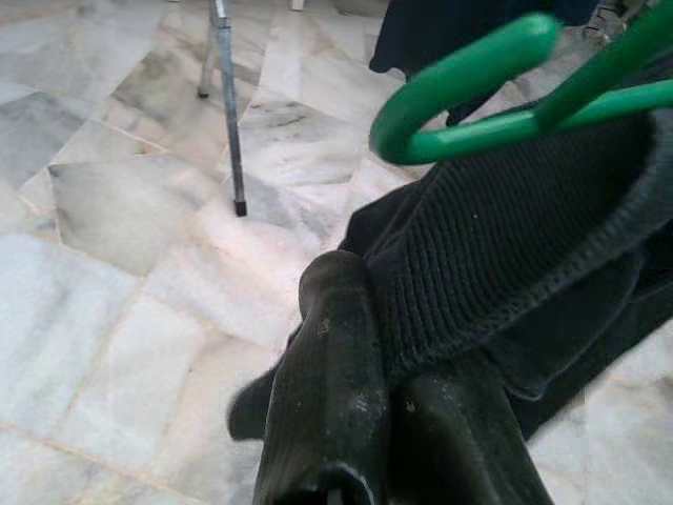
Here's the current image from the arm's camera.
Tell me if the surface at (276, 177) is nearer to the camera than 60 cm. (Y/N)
N
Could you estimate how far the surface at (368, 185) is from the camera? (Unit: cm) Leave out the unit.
101.4
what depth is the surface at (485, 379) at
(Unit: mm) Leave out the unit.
61
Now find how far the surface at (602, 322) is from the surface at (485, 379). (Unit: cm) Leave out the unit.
4.2
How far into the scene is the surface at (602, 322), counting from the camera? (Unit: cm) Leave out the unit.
8.7
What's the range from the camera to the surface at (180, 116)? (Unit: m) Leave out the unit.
0.997
